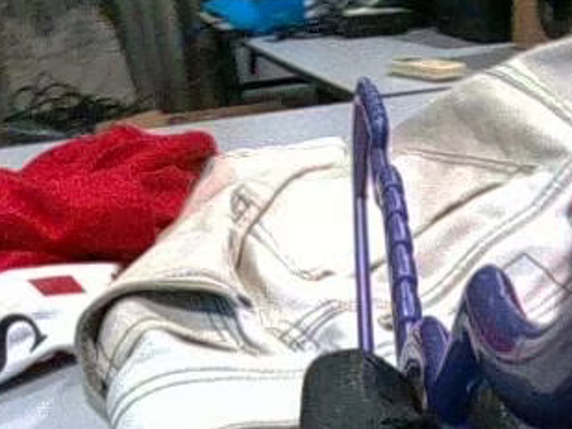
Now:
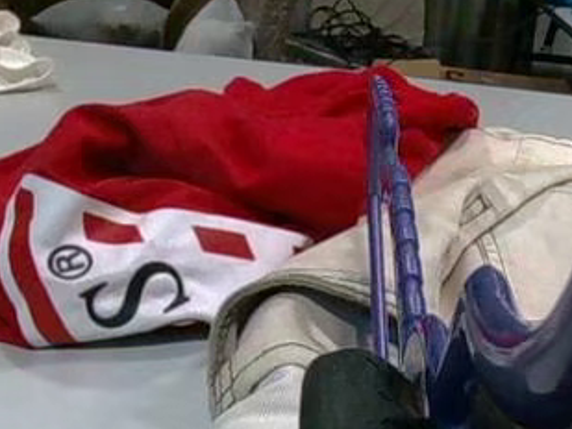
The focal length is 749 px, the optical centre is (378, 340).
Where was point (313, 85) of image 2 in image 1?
[61, 157]
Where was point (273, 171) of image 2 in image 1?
[69, 224]
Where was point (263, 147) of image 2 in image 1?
[54, 208]
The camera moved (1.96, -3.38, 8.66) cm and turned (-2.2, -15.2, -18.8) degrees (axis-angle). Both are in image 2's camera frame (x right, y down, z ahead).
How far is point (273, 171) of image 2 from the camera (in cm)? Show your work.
In image 1: (69, 224)
Lens distortion: small
With the camera's turn undone = (69, 224) rotated by (2.2, 15.2, 18.8) degrees = (332, 145)
Parallax in x = 332 - 273 = 59 px
Pixels from centre = 332 - 378 = -46 px
Depth = (focal length * move right - pixels from centre * move ahead) / parallax = (749 * 1.96 - (-46) * 8.66) / 59 = (1468.04 - (-398.36)) / 59 = 1866.4 / 59 = 31.6 cm
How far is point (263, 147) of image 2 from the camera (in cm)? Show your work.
In image 1: (54, 208)
Lens distortion: small
With the camera's turn undone = (54, 208) rotated by (2.2, 15.2, 18.8) degrees = (324, 127)
Parallax in x = 324 - 263 = 61 px
Pixels from centre = 324 - 378 = -54 px
Depth = (focal length * move right - pixels from centre * move ahead) / parallax = (749 * 1.96 - (-54) * 8.66) / 61 = (1468.04 - (-467.64)) / 61 = 1935.68 / 61 = 31.7 cm
